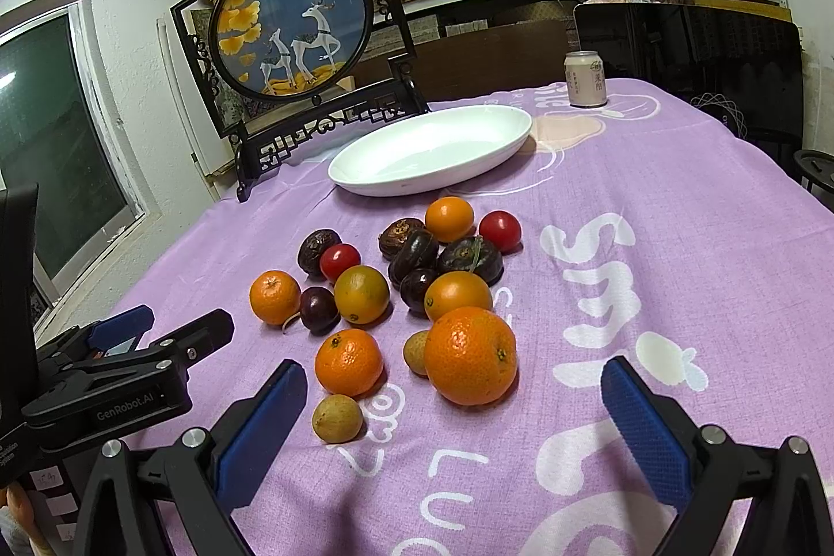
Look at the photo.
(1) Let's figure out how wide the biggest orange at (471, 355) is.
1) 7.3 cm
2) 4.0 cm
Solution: 2
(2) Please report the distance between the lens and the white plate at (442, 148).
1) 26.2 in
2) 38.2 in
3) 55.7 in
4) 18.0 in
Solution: 4
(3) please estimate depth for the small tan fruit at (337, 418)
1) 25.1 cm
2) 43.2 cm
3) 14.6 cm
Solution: 3
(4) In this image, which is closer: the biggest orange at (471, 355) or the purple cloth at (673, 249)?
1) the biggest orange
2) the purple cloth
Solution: 1
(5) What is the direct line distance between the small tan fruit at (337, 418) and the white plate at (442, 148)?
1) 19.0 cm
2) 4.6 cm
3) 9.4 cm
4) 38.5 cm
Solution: 4
